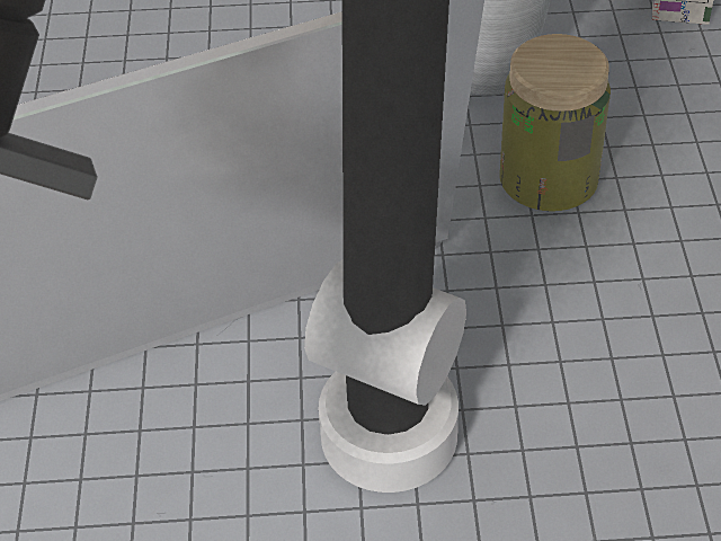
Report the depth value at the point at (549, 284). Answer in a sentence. Its depth is about 83.2 cm.
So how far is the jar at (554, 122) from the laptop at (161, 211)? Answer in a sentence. I get 25.2 cm.
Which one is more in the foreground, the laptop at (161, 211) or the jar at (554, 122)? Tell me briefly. Should be the laptop.
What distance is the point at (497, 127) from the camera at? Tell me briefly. About 93.2 cm from the camera.
